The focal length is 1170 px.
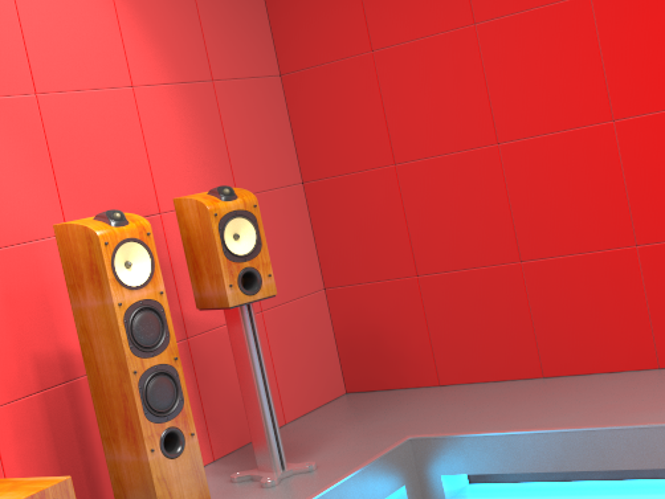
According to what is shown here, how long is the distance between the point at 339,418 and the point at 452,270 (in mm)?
800

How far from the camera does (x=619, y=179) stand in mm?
4598

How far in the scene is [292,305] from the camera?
521cm

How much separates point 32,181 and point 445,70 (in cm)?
181

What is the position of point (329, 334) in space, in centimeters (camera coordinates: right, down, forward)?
(-1, 39, 542)

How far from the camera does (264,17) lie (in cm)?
533

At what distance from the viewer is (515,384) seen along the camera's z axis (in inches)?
193

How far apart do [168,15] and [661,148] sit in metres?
2.03

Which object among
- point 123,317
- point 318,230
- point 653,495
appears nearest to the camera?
point 123,317

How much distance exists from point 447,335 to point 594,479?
43.9 inches

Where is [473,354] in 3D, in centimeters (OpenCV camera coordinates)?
(61, 45, 508)

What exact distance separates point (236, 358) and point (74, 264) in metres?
0.78

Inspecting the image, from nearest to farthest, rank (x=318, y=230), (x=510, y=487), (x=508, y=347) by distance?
1. (x=510, y=487)
2. (x=508, y=347)
3. (x=318, y=230)

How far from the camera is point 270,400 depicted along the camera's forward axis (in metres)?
4.16

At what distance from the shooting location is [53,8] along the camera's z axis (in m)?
4.26

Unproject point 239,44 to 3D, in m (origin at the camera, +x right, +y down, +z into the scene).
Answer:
(-0.41, -0.89, 5.14)

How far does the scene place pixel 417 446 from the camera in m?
4.36

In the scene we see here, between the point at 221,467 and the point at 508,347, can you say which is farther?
the point at 508,347

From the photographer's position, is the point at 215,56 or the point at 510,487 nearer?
the point at 510,487

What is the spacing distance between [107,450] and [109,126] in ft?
4.22

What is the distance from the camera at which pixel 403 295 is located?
522cm

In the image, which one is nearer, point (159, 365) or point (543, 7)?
point (159, 365)

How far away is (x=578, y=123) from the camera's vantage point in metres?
4.65
